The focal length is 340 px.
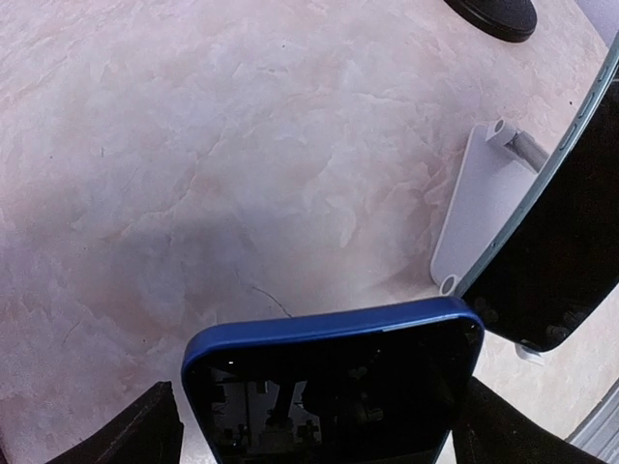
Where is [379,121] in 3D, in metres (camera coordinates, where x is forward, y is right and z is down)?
(0.189, 0.040, -0.065)

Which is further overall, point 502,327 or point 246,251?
point 246,251

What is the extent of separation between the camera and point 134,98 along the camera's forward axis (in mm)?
171

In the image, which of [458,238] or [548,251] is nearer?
[548,251]

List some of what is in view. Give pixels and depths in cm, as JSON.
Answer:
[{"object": "white stand", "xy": [479, 213], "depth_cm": 18.2}, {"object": "blue case", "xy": [328, 387], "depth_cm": 7.3}]

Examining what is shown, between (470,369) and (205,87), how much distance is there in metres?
0.186

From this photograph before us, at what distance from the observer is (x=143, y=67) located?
175 mm

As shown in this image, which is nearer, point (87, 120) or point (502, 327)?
point (502, 327)

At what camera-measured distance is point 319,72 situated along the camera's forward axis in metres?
0.190

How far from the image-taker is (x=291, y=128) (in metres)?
0.181

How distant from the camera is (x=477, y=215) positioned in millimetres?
182

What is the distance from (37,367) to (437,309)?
0.648ft

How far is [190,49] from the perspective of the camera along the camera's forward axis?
0.595 feet

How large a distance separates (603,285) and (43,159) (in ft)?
0.978

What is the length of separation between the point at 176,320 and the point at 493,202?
188 millimetres

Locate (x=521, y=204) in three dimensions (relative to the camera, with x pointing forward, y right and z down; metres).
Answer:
(0.110, 0.078, -0.010)

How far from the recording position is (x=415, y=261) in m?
0.177

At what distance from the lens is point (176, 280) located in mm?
157
